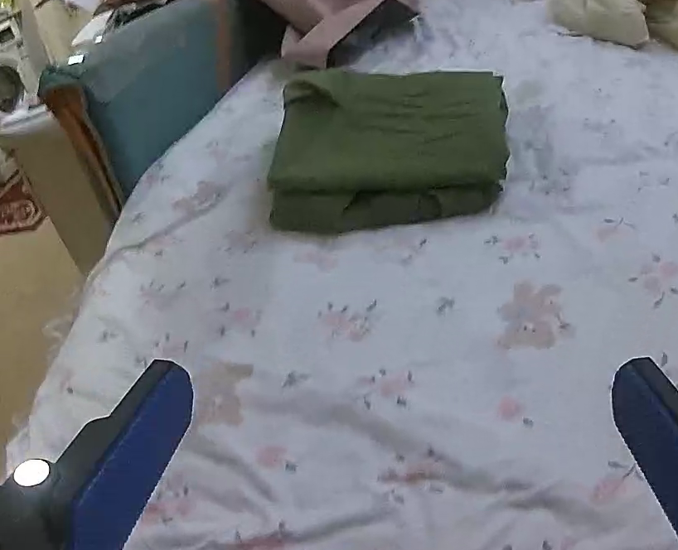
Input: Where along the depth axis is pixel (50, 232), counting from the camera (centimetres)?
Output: Depth: 174.4 cm.
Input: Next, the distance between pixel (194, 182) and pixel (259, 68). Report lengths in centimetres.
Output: roughly 48.0 cm
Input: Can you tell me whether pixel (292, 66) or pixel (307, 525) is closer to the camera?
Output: The nearer one is pixel (307, 525).
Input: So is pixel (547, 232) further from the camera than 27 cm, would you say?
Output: Yes.
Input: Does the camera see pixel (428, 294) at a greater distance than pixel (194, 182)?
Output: No.
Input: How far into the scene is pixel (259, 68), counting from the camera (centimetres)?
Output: Its depth is about 99.2 cm.
